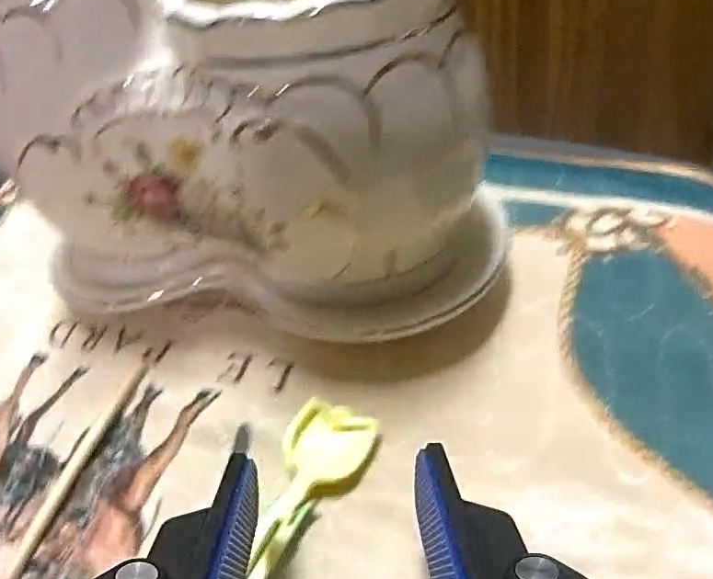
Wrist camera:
Would you say the point at (553, 498) is behind the point at (492, 568), depth-wise, from the camera's view? yep
How far back from the lens is the point at (79, 1)? Answer in cm. 12.8 cm
Estimate the camera's range to the point at (408, 72). Answer in cm. 12.7 cm
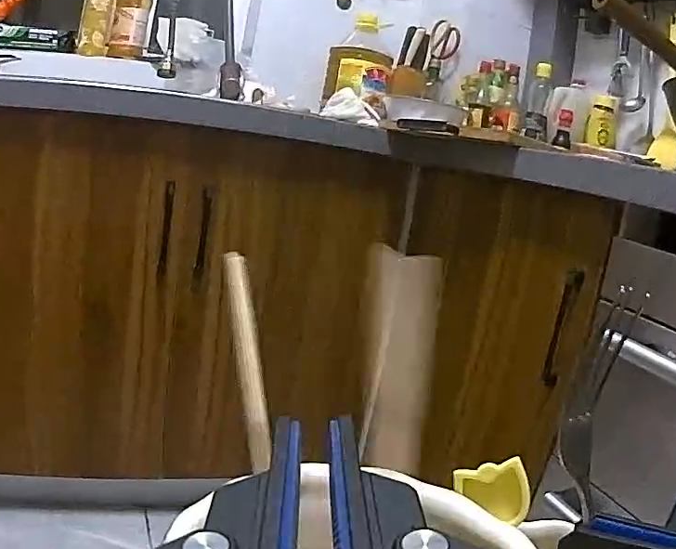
Would you say the point at (19, 64) is behind the point at (454, 380), depth-wise, from the camera's view? yep
How far back from the lens is the point at (657, 41)? Answer in cm. 56.9 cm
Estimate the camera's range to the point at (470, 438). Answer in cm. 83.8 cm
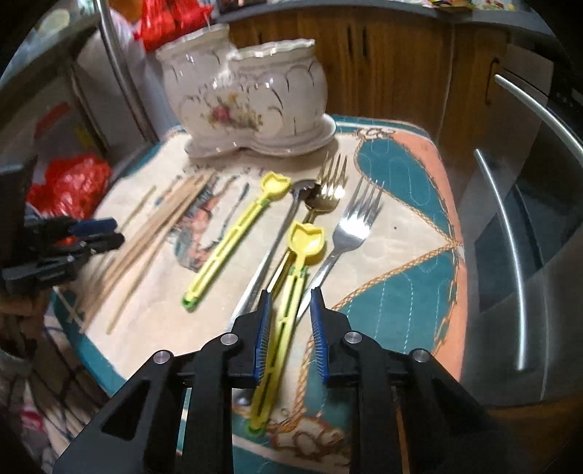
Would you say the point at (318, 164) is behind the point at (350, 197), depth-wise, from the camera's view? yep
How far back from the lens is the point at (114, 249)? Answer in cm. 17.8 cm
Estimate the camera's range to the point at (216, 278). Answer in cm. 15.3 cm
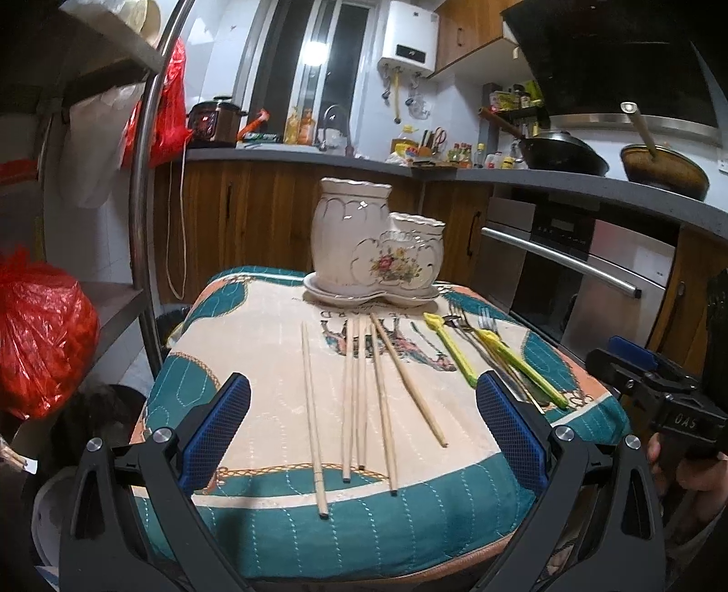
Would you say the point at (359, 125) is behind the point at (366, 278), depth-wise, from the camera's view? yep
How far back from the lens is the point at (145, 430)? Answer in cm. 12.3 cm
Estimate the camera's range to the point at (473, 97). Answer in cm. 131.4 cm
